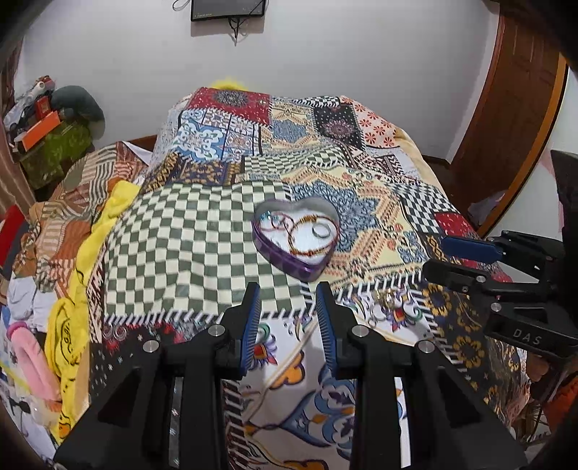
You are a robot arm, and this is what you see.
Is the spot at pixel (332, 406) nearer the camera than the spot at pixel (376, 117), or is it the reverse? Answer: The spot at pixel (332, 406).
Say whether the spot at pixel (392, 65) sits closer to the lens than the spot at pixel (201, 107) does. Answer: No.
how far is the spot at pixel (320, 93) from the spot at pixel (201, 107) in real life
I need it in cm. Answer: 106.0 cm.
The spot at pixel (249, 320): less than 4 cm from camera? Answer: No.
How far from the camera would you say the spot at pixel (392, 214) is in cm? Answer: 27.9 cm.
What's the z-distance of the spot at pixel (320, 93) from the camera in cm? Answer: 124.6 cm.
